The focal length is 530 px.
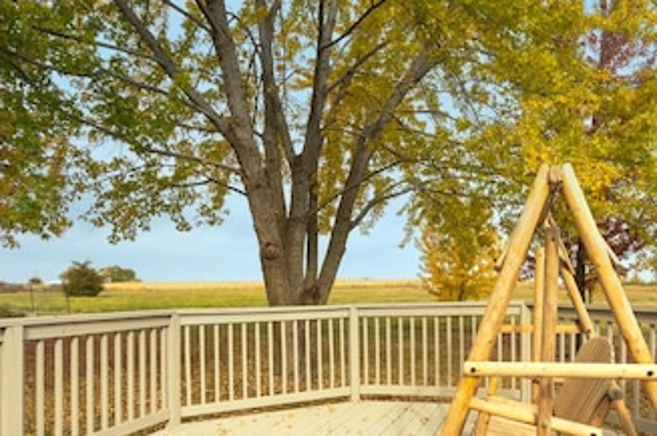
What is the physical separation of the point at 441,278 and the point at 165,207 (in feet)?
19.5

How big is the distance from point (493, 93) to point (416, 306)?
4.77m

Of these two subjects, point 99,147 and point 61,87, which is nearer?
point 61,87

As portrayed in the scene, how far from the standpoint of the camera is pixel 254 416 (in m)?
4.75

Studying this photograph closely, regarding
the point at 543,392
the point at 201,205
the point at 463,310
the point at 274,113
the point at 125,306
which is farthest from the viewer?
the point at 125,306

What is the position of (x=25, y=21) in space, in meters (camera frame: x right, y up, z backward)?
(-3.31, 2.12, -6.82)

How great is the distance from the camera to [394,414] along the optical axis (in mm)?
4541

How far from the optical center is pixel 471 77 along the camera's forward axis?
864cm

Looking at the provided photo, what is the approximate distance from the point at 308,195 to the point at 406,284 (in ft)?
107

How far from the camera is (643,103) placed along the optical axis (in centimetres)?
642

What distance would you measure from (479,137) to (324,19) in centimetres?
277

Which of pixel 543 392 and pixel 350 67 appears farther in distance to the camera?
pixel 350 67

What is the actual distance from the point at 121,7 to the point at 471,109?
494 centimetres

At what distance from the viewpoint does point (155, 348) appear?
175 inches

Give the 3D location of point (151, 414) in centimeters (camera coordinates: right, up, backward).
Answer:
(-137, -158, -427)

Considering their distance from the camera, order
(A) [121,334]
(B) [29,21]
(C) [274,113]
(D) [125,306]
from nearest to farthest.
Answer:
(A) [121,334], (B) [29,21], (C) [274,113], (D) [125,306]

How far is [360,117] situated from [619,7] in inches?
168

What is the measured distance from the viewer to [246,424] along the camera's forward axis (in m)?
4.47

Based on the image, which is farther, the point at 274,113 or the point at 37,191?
the point at 274,113

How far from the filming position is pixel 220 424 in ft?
14.7

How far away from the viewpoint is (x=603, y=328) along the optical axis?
547cm

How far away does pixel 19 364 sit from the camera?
3.31 meters

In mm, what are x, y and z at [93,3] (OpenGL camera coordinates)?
(-3168, 2899, -8397)
